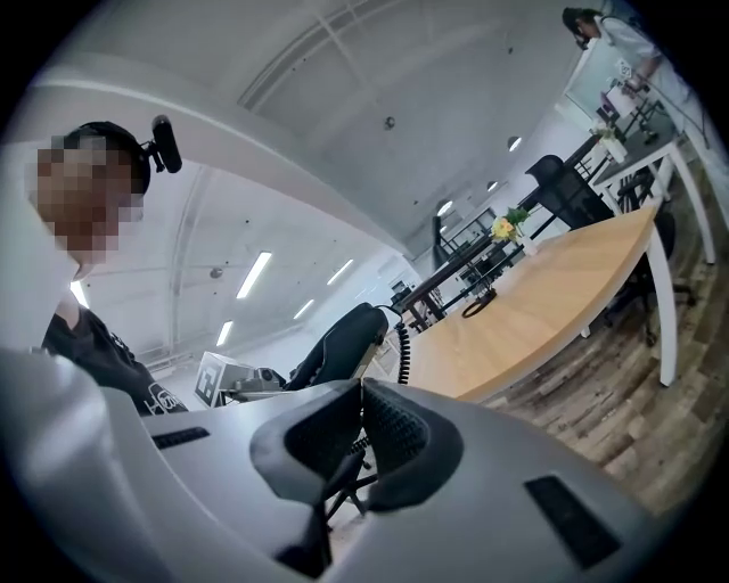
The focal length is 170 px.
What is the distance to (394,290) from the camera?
217.01 inches

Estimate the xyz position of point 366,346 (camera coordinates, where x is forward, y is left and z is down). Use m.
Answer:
(0.163, -0.003, 0.051)

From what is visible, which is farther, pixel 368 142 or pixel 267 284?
pixel 267 284

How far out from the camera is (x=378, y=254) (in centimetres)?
594.1

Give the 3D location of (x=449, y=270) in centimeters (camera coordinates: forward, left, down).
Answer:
(116.9, -62.3, -17.2)

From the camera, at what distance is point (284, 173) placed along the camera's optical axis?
3.171ft

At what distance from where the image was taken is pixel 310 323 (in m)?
5.81

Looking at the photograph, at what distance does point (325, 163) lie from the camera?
2297mm

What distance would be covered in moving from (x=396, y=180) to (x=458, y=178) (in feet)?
8.14

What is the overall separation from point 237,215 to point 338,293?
4056mm

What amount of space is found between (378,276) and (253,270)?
13.087 ft

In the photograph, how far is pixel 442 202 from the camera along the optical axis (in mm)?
3748

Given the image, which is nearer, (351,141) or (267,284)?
(351,141)

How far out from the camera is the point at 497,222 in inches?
30.51

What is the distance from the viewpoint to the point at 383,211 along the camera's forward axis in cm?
403.9

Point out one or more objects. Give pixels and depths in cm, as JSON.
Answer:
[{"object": "handset", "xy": [343, 343], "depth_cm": 16.4}]

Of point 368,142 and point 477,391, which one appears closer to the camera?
point 477,391

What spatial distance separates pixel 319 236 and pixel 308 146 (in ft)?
7.19
